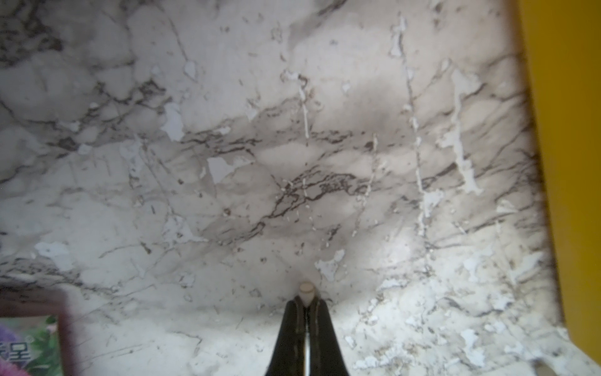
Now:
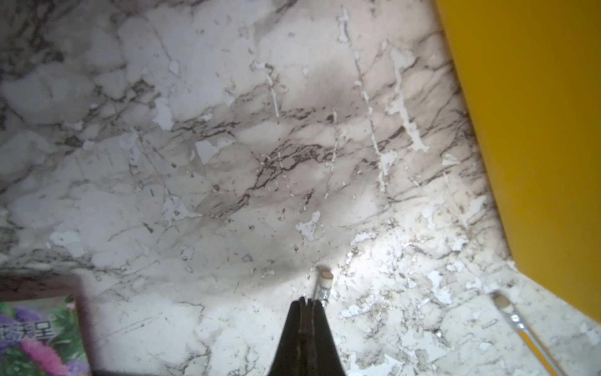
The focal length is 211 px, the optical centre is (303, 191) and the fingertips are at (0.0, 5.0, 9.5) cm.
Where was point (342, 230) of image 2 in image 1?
[368, 274]
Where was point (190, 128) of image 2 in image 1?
[203, 142]
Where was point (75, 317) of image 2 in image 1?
[56, 340]
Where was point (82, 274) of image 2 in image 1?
[68, 290]
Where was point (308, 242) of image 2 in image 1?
[327, 283]
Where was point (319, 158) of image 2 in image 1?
[350, 190]
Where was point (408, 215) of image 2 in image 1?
[448, 264]
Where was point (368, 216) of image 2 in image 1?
[400, 261]
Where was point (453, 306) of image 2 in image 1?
[486, 370]
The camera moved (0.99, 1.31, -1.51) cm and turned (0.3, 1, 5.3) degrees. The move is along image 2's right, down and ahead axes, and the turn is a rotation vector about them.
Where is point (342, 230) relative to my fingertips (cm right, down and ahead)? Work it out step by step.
In image 1: (368, 274)
Lens distortion: small
Corrected for the turn = (368, 274) rotated by (-0.3, -1, -5.3) degrees = (372, 269)
Shift in y = 269 - 230 = 39 px
Pixels from centre = 269 - 191 = 78 px
Depth = (focal length × move down - pixels from centre × move ahead) / shift = (211 × 1.31 - 78 × (-1.51)) / 39 = (276.41 - (-117.78)) / 39 = 394.19 / 39 = 10.1 cm
Right of the camera ≈ 1.9 cm
Down from the camera ≈ 1.7 cm
Offset = (right, down, depth) - fingertips = (1.9, 1.7, 10.1) - (0.0, 5.0, 9.5) = (1.9, -3.3, 0.6) cm
If I closed now, would that point be between the fingertips? no
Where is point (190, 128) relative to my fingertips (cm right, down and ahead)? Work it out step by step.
In image 1: (203, 142)
Lens distortion: small
Corrected for the turn = (203, 142) rotated by (-0.3, -1, -5.3) degrees = (194, 152)
Shift in y = 152 - 128 = 24 px
Pixels from centre = 152 - 191 = -39 px
Depth = (focal length × move down - pixels from centre × move ahead) / shift = (211 × 1.31 - (-39) × (-1.51)) / 24 = (276.41 - 58.89) / 24 = 217.52 / 24 = 9.1 cm
Right of the camera ≈ -4.8 cm
Down from the camera ≈ -2.5 cm
Offset = (right, down, depth) - fingertips = (-4.8, -2.5, 9.1) - (0.0, 5.0, 9.5) = (-4.8, -7.5, -0.4) cm
If I closed now, would that point be between the fingertips? no
